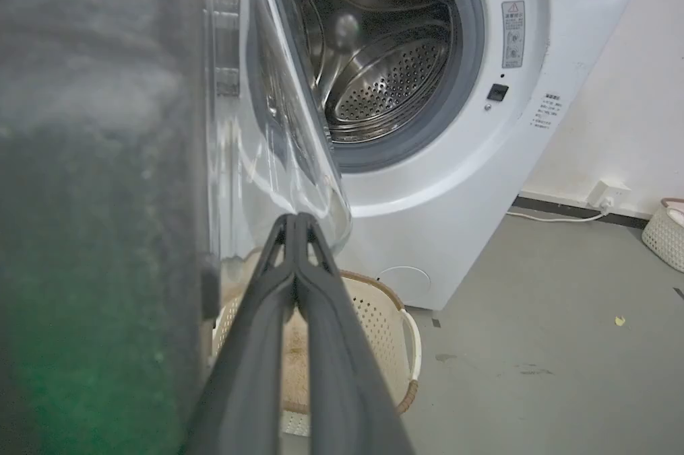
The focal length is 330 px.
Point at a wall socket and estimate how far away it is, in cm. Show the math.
Location: (611, 188)
Edge pixels: (599, 209), (617, 181)
Apparent size = sqrt((617 - 599)^2 + (209 - 181)^2) = 33 px
Actual size: about 10.5 cm
Depth = focal length * actual size / apparent size = 330 * 10.5 / 33 = 105.0 cm
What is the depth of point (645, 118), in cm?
93.9
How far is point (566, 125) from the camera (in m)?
0.975
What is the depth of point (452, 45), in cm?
43.4
